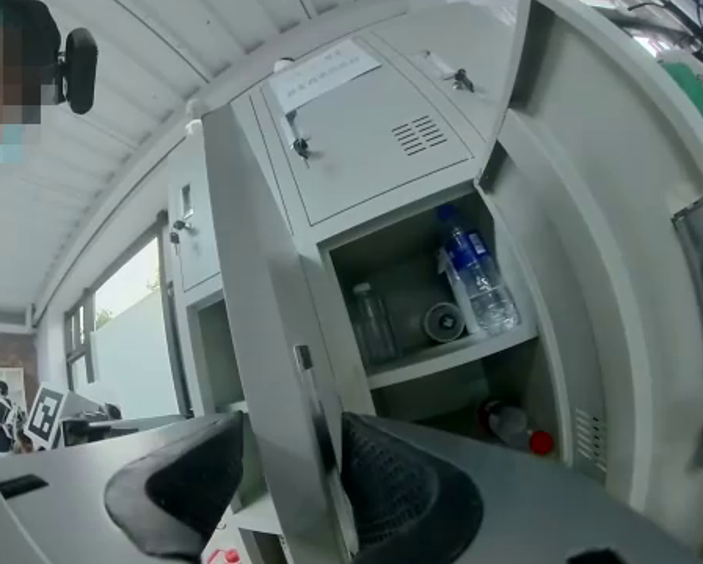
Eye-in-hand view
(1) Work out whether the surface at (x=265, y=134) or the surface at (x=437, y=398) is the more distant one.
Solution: The farther one is the surface at (x=437, y=398).
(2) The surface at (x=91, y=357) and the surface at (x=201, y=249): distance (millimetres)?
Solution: Roughly 2840 millimetres in a straight line.
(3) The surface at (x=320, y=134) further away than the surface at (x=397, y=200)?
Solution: Yep.
